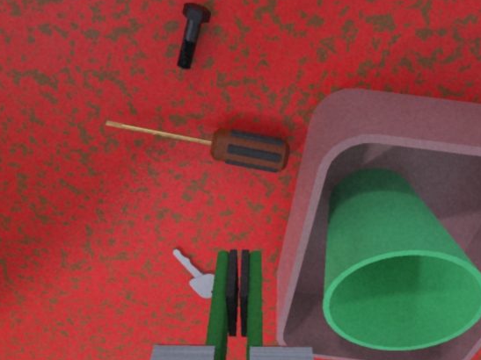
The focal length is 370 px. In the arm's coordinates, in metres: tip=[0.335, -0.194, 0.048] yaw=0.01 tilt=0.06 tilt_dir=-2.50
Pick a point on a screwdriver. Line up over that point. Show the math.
Screwdriver: pixel (235, 147)
Spot straight below the gripper: (259, 108)
Gap right in the image ≈ -0.013 m
Gap up in the image ≈ -0.016 m
Image right, in the arm's axes = (cos(yaw), sin(yaw)) = (cos(0.01), sin(0.01)) = (1.000, 0.010)
Image up, in the arm's axes = (-sin(yaw), cos(yaw)) = (-0.010, 1.000)
Move = gap right × image right + gap up × image up = -0.013 × (1.000, 0.010) + (-0.016) × (-0.010, 1.000) = (-0.013, -0.016) m
Target = tip + move = (0.335, -0.194) + (-0.013, -0.016) = (0.322, -0.210) m
Length of the move = √((-0.013)² + (-0.016)²) = 0.021 m
Lined up to begin with (within 0.02 m)? 0.021 ≥ 0.02, so no
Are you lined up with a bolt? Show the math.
Bolt: pixel (192, 32)
Spot straight below the gripper: (259, 108)
Gap right in the image ≈ -0.035 m
Gap up in the image ≈ 0.046 m
Image right, in the arm's axes = (cos(yaw), sin(yaw)) = (cos(0.01), sin(0.01)) = (1.000, 0.010)
Image up, in the arm's axes = (-sin(yaw), cos(yaw)) = (-0.010, 1.000)
Move = gap right × image right + gap up × image up = -0.035 × (1.000, 0.010) + 0.046 × (-0.010, 1.000) = (-0.035, 0.046) m
Target = tip + move = (0.335, -0.194) + (-0.035, 0.046) = (0.300, -0.148) m
Length of the move = √((-0.035)² + 0.046²) = 0.058 m
Lined up (within 0.02 m)? 0.058 ≥ 0.02, so no
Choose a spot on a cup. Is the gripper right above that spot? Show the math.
Cup: pixel (395, 284)
Spot straight below the gripper: (259, 108)
Gap right in the image ≈ 0.085 m
Gap up in the image ≈ -0.094 m
Image right, in the arm's axes = (cos(yaw), sin(yaw)) = (cos(0.01), sin(0.01)) = (1.000, 0.010)
Image up, in the arm's axes = (-sin(yaw), cos(yaw)) = (-0.010, 1.000)
Move = gap right × image right + gap up × image up = 0.085 × (1.000, 0.010) + (-0.094) × (-0.010, 1.000) = (0.086, -0.093) m
Target = tip + move = (0.335, -0.194) + (0.086, -0.093) = (0.421, -0.287) m
Length of the move = √(0.086² + (-0.093)²) = 0.127 m
Lined up (within 0.02 m)? 0.127 ≥ 0.02, so no
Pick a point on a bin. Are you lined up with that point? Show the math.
Bin: pixel (443, 183)
Spot straight below the gripper: (259, 108)
Gap right in the image ≈ 0.118 m
Gap up in the image ≈ -0.049 m
Image right, in the arm's axes = (cos(yaw), sin(yaw)) = (cos(0.01), sin(0.01)) = (1.000, 0.010)
Image up, in the arm's axes = (-sin(yaw), cos(yaw)) = (-0.010, 1.000)
Move = gap right × image right + gap up × image up = 0.118 × (1.000, 0.010) + (-0.049) × (-0.010, 1.000) = (0.118, -0.048) m
Target = tip + move = (0.335, -0.194) + (0.118, -0.048) = (0.453, -0.242) m
Length of the move = √(0.118² + (-0.048)²) = 0.127 m
Lined up (within 0.02 m)? 0.127 ≥ 0.02, so no
